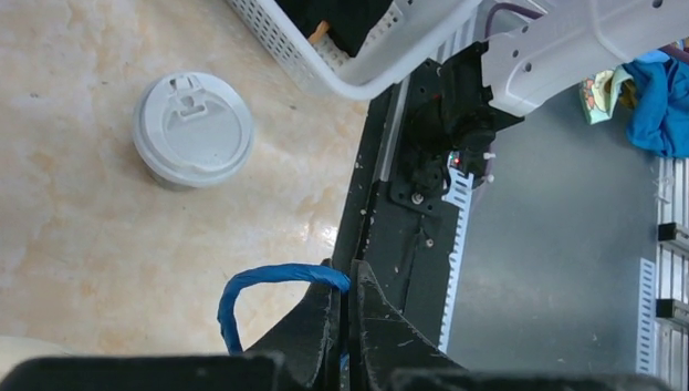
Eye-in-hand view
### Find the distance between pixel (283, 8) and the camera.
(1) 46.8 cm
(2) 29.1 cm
(1)

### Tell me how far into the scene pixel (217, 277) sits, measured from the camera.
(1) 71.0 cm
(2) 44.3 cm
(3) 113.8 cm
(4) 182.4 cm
(2)

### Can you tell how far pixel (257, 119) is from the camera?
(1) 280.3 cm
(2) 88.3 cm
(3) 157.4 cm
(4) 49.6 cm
(4)

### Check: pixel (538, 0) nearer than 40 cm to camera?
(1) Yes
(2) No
(2)

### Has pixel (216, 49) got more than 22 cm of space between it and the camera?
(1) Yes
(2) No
(1)

